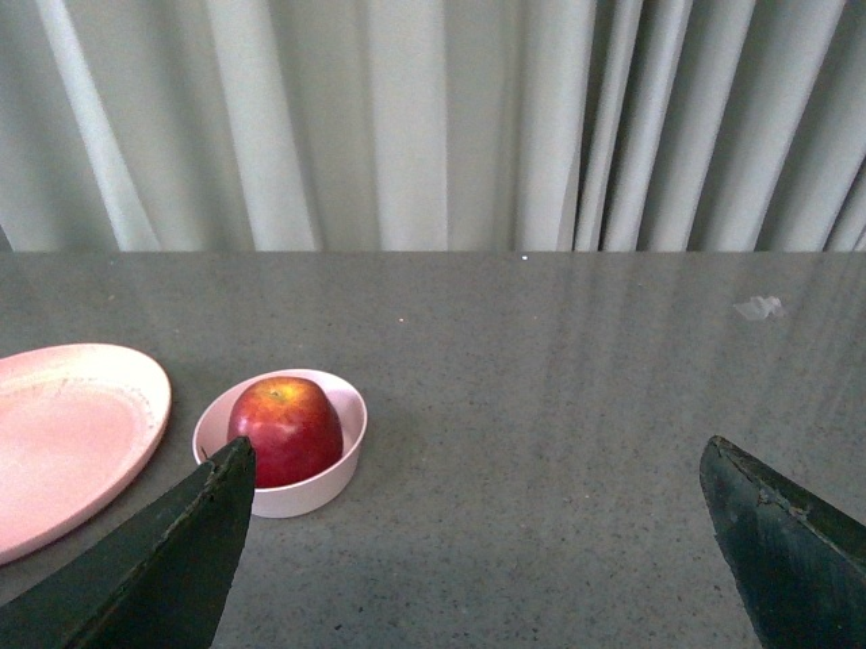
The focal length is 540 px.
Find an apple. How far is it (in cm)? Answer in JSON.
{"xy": [287, 415], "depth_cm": 35.1}
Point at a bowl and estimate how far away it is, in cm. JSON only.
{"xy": [295, 499], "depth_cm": 35.3}
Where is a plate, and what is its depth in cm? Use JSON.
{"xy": [83, 406], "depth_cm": 46.1}
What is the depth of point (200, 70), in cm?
62.7
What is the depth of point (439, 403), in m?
0.47
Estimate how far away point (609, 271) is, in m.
0.69
